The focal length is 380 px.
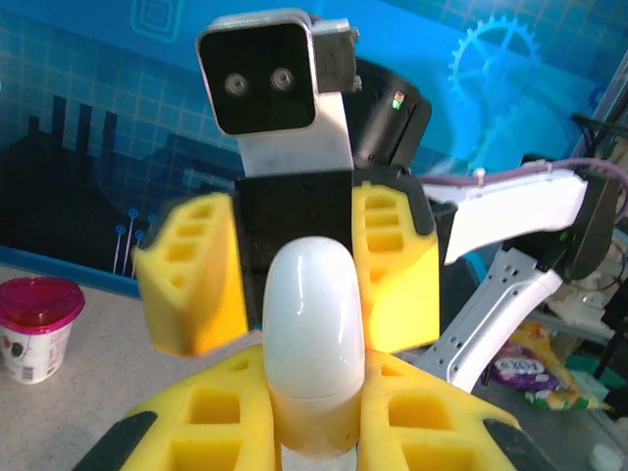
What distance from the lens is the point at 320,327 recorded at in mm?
67

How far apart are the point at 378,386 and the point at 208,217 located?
0.298 feet

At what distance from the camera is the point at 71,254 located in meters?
0.739

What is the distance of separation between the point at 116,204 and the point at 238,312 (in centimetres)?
65.3

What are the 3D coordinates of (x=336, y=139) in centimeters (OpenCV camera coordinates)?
(0.9, -4.0, 16.2)

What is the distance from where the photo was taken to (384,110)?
22.3 cm

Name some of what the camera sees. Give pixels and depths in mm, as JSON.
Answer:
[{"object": "pink-topped cup", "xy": [37, 324], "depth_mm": 429}]

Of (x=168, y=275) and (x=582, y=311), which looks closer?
(x=168, y=275)

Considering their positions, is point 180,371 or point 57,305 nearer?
point 57,305

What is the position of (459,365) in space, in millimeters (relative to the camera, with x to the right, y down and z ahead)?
(167, 150, 436)

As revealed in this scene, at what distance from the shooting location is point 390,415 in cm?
6.7

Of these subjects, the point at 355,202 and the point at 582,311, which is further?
the point at 582,311

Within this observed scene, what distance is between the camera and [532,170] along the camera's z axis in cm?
37.5

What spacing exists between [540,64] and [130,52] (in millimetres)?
681

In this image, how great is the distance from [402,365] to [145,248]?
8.5 centimetres

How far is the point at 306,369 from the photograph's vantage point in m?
0.066

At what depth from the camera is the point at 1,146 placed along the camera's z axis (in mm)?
665

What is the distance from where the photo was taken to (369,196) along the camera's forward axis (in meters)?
0.138
